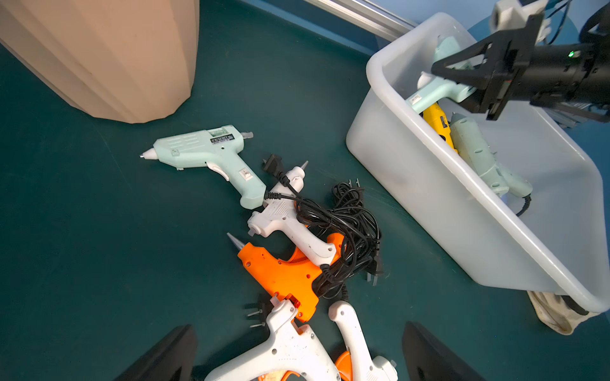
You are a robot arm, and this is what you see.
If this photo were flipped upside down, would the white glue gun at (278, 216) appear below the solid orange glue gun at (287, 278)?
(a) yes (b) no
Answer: a
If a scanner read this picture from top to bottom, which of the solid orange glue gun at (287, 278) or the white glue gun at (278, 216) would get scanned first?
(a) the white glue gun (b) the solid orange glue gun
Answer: a
